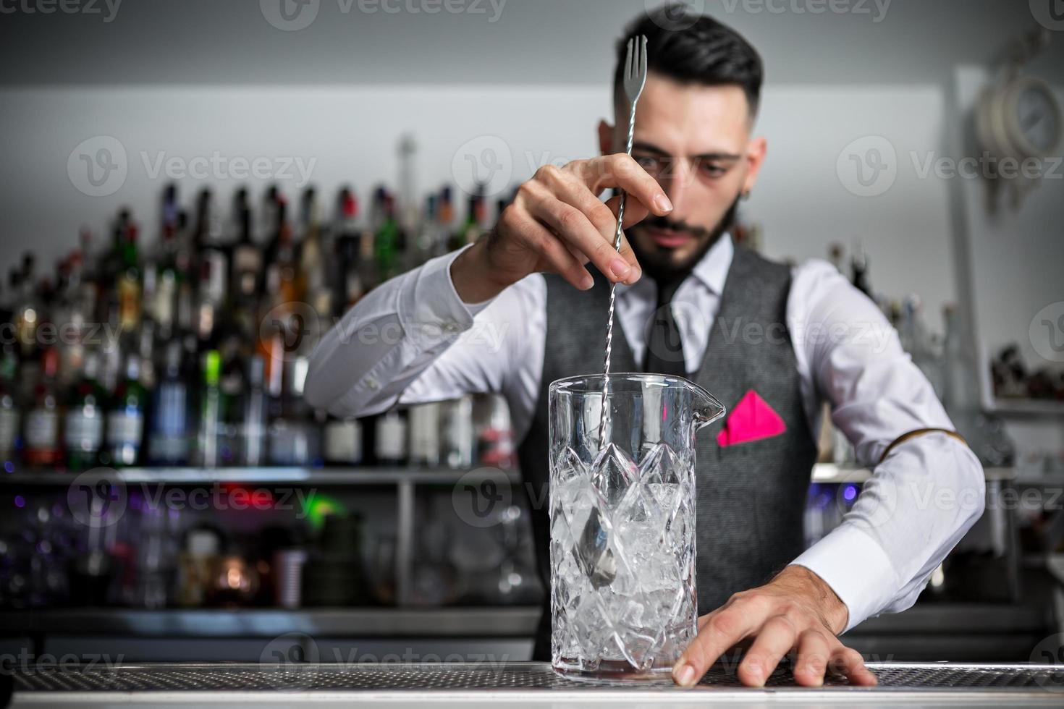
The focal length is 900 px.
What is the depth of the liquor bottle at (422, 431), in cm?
220.7
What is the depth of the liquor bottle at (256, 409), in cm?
229.3
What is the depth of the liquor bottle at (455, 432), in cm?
224.2
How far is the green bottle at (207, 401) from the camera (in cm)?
229.5
